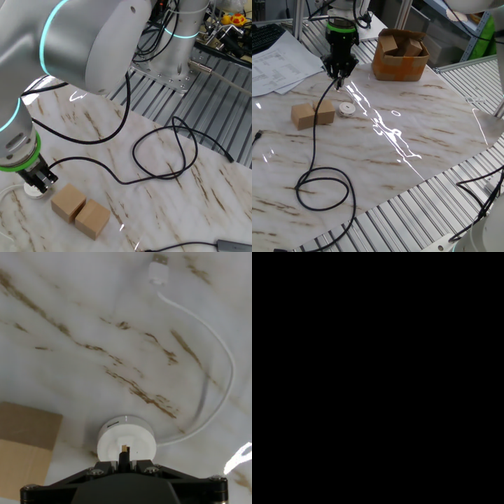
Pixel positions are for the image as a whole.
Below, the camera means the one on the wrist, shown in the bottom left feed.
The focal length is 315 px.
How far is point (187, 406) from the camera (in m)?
0.319
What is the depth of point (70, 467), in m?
0.342
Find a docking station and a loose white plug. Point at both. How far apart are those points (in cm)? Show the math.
Docking station: pixel (124, 437), depth ≈ 30.6 cm
Loose white plug: pixel (159, 268), depth ≈ 25.8 cm
Gap across the image ≈ 14.9 cm
Depth gap = 30.6 − 25.8 = 4.8 cm
Total distance = √(gap across the image² + depth gap²) = √(14.9² + 4.8²) = 15.7 cm
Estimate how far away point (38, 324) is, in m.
0.278
